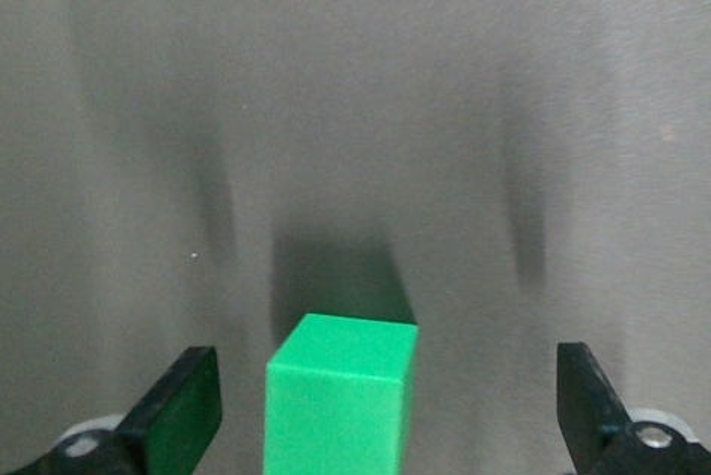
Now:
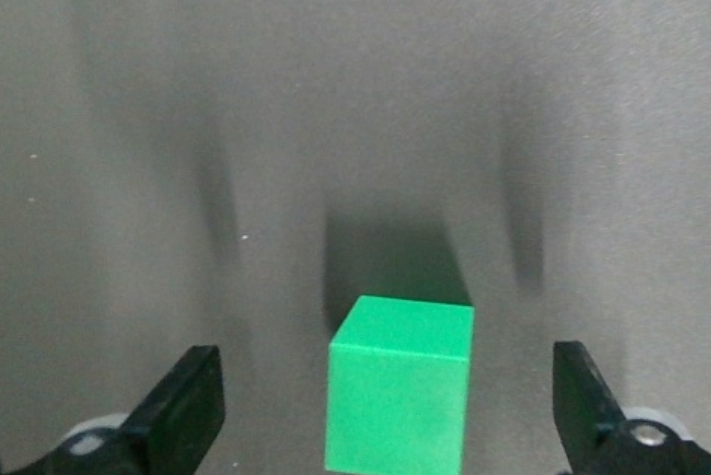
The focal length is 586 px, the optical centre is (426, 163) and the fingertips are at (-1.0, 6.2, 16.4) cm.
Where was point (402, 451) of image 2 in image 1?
[339, 470]
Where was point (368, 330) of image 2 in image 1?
[306, 351]
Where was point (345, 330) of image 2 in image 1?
[285, 350]
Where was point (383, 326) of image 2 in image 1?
[322, 346]
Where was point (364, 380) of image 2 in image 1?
[302, 400]
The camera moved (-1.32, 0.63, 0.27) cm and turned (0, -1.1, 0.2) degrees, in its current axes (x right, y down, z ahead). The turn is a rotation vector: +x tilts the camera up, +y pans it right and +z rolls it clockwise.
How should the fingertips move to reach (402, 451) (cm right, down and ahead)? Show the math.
Same point in image 1: (339, 470)
Lens distortion: small
Corrected for the turn = (339, 470) rotated by (0, 1.1, -0.2) degrees = (352, 469)
Shift in x = 352 − 402 = -50 px
Pixels from centre = 352 − 426 = -74 px
Depth = (focal length × move right − pixels from centre × move ahead) ÷ shift = (586 × (-1.32) − (-74) × 0.27) ÷ (-50) = (-773.52 − (-19.98)) ÷ (-50) = -753.54 ÷ (-50) = 15.1 cm
Right of the camera = (x − centre x) × depth ÷ focal length = (402 − 426) × 15.1 ÷ 586 = -0.6 cm
Down from the camera = (y − centre y) × depth ÷ focal length = (451 − 163) × 15.1 ÷ 586 = 7.4 cm
From the fingertips = (right, down, depth) − fingertips = (-0.6, 7.4, 15.1) − (-1.0, 6.2, 16.4) = (0.4, 1.2, -1.3) cm
Between the fingers? maybe
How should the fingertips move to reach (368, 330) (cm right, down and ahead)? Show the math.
Same point in image 1: (306, 351)
Lens distortion: small
Corrected for the turn = (306, 351) rotated by (0, 1.1, -0.2) degrees = (318, 351)
Shift in x = 318 − 368 = -50 px
Pixels from centre = 318 − 426 = -108 px
Depth = (focal length × move right − pixels from centre × move ahead) ÷ shift = (586 × (-1.32) − (-108) × 0.27) ÷ (-50) = (-773.52 − (-29.16)) ÷ (-50) = -744.36 ÷ (-50) = 14.9 cm
Right of the camera = (x − centre x) × depth ÷ focal length = (368 − 426) × 14.9 ÷ 586 = -1.5 cm
Down from the camera = (y − centre y) × depth ÷ focal length = (330 − 163) × 14.9 ÷ 586 = 4.2 cm
From the fingertips = (right, down, depth) − fingertips = (-1.5, 4.2, 14.9) − (-1.0, 6.2, 16.4) = (-0.5, -2.0, -1.5) cm
Between the fingers? no
